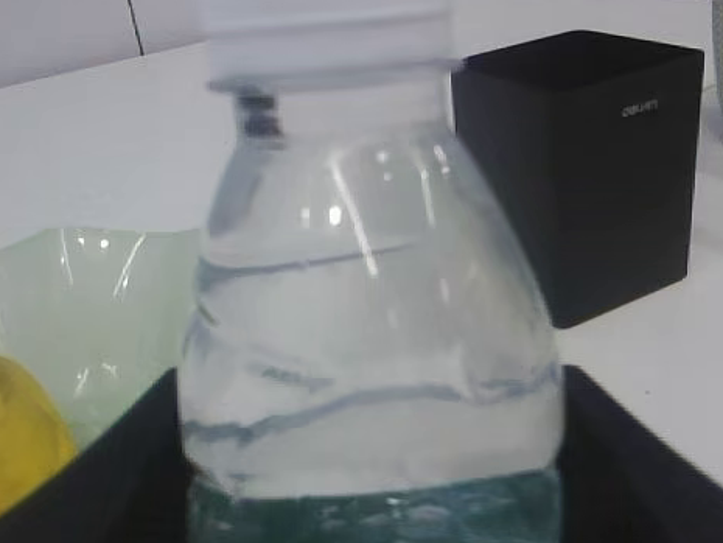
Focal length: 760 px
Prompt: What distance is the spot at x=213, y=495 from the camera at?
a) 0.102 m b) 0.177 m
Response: a)

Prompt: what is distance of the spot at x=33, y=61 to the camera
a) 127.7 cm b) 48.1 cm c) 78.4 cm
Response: c)

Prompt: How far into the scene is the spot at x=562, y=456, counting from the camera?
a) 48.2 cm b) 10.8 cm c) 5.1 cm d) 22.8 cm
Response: b)

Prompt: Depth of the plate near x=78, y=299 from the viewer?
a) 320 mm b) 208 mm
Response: a)

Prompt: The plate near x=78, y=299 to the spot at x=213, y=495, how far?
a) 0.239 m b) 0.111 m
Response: a)

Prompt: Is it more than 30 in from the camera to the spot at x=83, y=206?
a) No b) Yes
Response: a)

